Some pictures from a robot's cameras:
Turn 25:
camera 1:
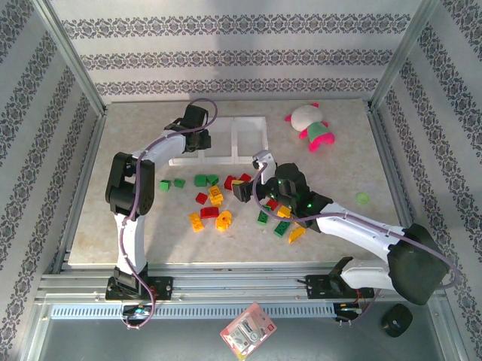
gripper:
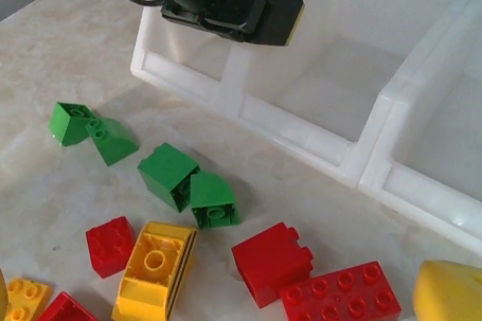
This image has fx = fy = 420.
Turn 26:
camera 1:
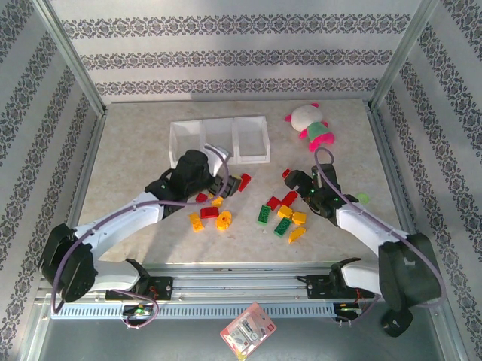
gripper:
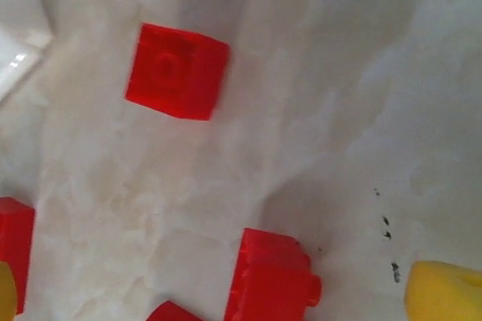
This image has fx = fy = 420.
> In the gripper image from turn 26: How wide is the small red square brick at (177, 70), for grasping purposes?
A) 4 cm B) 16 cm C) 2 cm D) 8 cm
A
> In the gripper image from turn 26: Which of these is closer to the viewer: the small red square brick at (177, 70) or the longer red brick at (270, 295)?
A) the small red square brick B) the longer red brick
B
